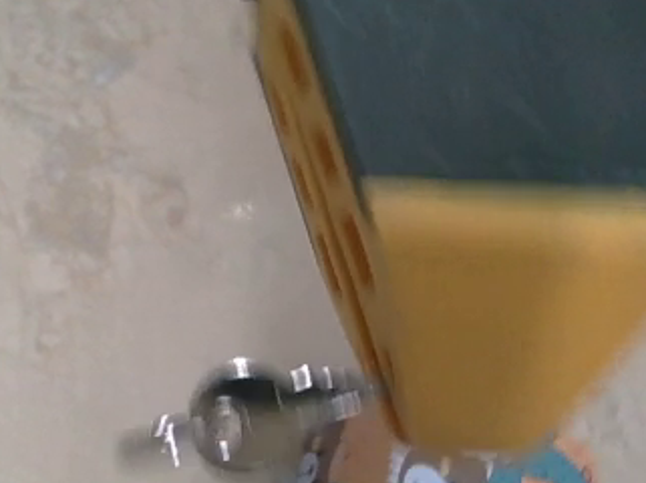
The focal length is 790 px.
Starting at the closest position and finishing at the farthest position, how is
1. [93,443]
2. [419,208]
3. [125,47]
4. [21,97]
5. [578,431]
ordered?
[419,208] < [93,443] < [21,97] < [125,47] < [578,431]

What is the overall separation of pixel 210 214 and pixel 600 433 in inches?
12.15

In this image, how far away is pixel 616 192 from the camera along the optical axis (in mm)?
80

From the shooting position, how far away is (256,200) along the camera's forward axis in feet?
1.426

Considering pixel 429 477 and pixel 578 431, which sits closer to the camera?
pixel 429 477

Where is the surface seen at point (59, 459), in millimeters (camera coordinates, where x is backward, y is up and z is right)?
(-309, -89, -107)

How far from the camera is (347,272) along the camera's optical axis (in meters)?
0.102

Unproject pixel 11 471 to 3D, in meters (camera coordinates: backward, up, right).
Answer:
(-0.296, -0.090, -0.122)

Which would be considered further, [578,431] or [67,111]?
[578,431]

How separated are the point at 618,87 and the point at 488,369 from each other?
0.032 metres

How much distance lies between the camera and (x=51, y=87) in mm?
383

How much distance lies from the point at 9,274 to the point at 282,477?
0.515ft

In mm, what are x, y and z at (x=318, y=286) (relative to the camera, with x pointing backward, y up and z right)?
(-435, -25, -3)

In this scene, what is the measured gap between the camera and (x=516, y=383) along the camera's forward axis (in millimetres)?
90

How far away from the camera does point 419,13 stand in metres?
0.079

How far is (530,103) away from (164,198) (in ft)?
1.092

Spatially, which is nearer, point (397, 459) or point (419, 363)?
point (419, 363)

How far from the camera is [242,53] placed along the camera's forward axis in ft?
1.562

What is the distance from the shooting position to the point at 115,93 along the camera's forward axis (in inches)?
15.97

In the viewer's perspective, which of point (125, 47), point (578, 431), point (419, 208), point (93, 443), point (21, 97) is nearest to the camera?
point (419, 208)

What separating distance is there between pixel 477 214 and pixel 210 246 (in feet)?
1.090

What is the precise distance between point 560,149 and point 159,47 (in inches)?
15.28

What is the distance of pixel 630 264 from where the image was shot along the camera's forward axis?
8.0 cm
